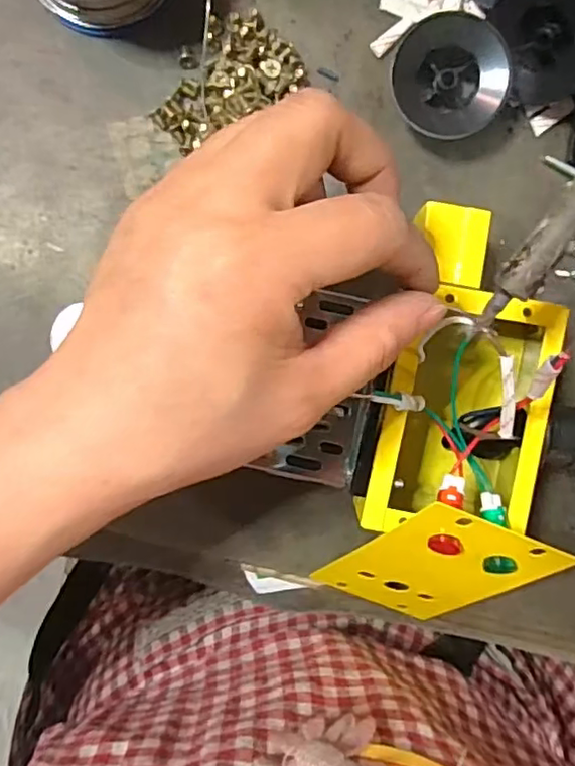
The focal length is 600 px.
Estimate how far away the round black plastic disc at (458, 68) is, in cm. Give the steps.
Edge pixels: (449, 11), (449, 142)
Actual size ~ 5.7 cm
Size in pixels = 142 - 11 = 131 px
Depth = focal length * actual size / size in pixels = 600 * 5.7 / 131 = 26.1 cm
